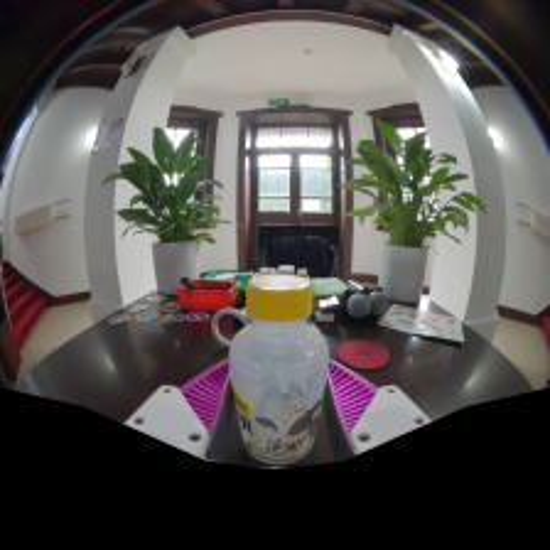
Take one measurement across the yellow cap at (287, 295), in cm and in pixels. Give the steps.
Physical size ≈ 3.2 cm
Opposite edges: (246, 295), (313, 295)
Size in pixels = 313 - 246 = 67 px
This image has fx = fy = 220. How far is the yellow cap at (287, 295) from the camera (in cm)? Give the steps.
Depth = focal length · physical size / size in pixels = 220 · 3.2 / 67 = 10.5 cm
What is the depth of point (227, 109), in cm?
291.8
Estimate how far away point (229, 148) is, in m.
3.139
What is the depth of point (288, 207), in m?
3.652
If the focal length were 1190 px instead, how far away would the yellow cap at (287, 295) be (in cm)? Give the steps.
Depth = focal length · physical size / size in pixels = 1190 · 3.2 / 67 = 56.8 cm
